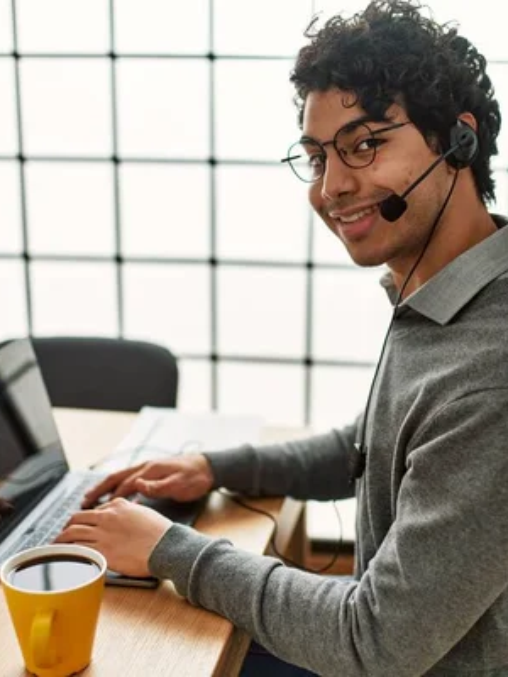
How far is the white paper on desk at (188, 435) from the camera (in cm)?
163.0
